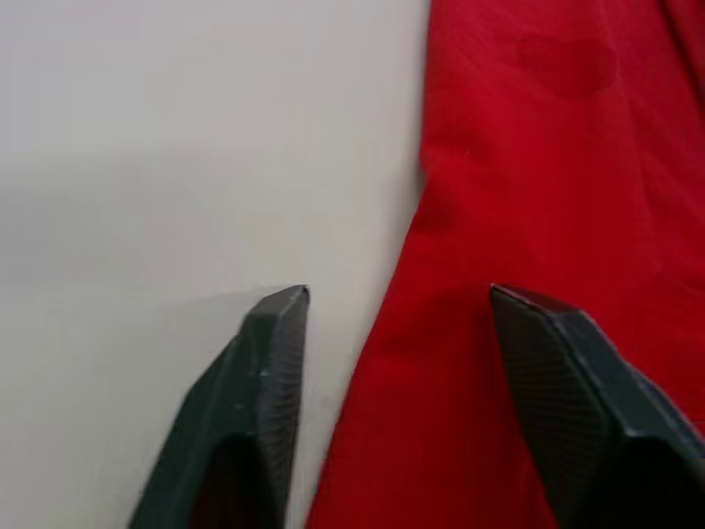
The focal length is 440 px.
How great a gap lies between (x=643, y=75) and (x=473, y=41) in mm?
67

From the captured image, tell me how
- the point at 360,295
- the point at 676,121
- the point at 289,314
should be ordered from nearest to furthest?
1. the point at 289,314
2. the point at 360,295
3. the point at 676,121

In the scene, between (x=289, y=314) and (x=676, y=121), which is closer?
(x=289, y=314)

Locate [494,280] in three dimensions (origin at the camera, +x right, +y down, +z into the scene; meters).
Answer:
(0.033, 0.004, 0.102)

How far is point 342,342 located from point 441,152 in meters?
0.057

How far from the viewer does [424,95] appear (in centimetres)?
14.5

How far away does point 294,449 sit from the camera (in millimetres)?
79

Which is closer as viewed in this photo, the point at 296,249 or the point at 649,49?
the point at 296,249

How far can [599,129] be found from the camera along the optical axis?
13.1 centimetres

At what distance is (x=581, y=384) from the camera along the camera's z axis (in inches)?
2.41

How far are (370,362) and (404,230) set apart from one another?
1.46 inches

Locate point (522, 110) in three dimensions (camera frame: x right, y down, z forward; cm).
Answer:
(5.2, -4.7, 13.2)

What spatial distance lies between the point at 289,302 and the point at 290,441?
2.4 centimetres

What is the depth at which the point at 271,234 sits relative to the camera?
109 millimetres

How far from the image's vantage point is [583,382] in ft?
0.200

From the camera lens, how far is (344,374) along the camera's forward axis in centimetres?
9.1

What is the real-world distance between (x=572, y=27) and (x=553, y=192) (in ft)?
0.250

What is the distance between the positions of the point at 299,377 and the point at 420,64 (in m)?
0.123

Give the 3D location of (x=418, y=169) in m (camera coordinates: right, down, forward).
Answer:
(0.019, -0.028, 0.127)

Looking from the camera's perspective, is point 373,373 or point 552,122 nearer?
point 373,373

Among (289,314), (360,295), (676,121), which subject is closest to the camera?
(289,314)

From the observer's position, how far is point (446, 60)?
0.134m

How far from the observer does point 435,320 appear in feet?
0.315
